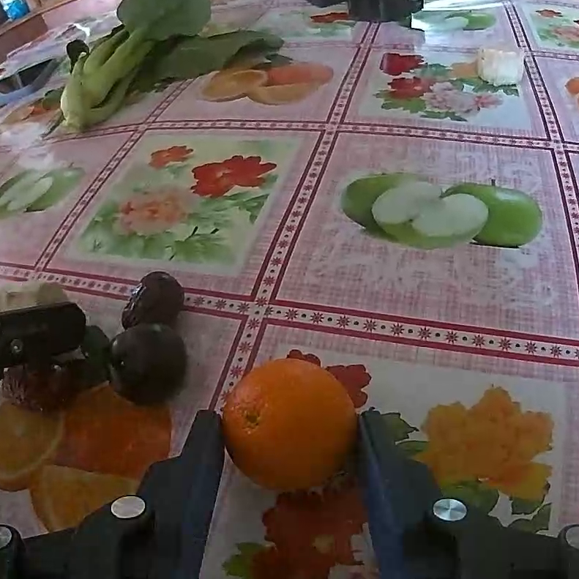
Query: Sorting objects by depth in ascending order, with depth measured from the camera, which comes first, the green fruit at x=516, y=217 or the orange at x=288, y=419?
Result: The orange.
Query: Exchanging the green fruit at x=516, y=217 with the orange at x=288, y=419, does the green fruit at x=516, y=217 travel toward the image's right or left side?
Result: Left.
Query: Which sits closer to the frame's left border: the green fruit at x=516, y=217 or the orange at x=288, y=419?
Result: The orange.
